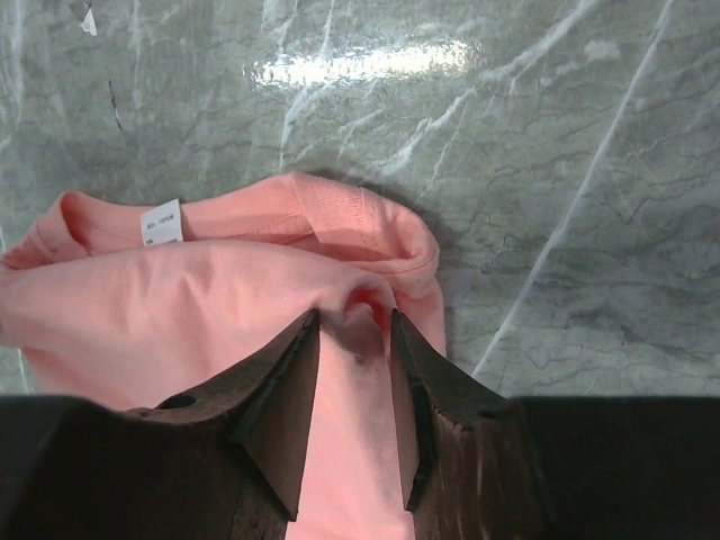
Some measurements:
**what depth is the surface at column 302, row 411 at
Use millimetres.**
About 118 mm

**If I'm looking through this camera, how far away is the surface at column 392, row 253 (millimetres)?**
About 161 mm

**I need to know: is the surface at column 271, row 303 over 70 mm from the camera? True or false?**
True

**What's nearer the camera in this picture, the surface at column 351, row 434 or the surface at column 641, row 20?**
The surface at column 641, row 20

